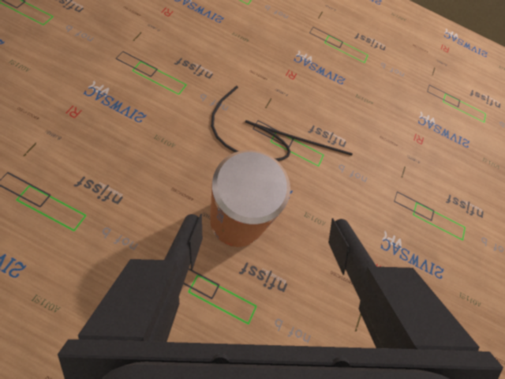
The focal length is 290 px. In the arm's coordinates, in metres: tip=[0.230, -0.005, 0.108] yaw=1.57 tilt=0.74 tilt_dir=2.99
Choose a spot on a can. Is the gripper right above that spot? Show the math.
Can: at (247, 197)
Spot straight below the gripper: (237, 260)
Error right in the picture ≈ -0.006 m (measured parallel to the ground, though from here the point appears right of the landing spot)
Error up in the picture ≈ 0.035 m
Picture right, in the arm's axes = (cos(yaw), sin(yaw)) = (cos(1.57), sin(1.57)) = (0.001, 1.000)
Picture up, in the arm's axes = (-sin(yaw), cos(yaw)) = (-1.000, 0.001)
Move = error right × picture right + error up × picture up = -0.006 × (0.001, 1.000) + 0.035 × (-1.000, 0.001) = (-0.035, -0.006) m
New position = tip + move = (0.230, -0.005) + (-0.035, -0.006) = (0.195, -0.011) m
Distance to move = √((-0.035)² + (-0.006)²) = 0.036 m
Lined up (within 0.02 m)? 0.036 ≥ 0.02, so no
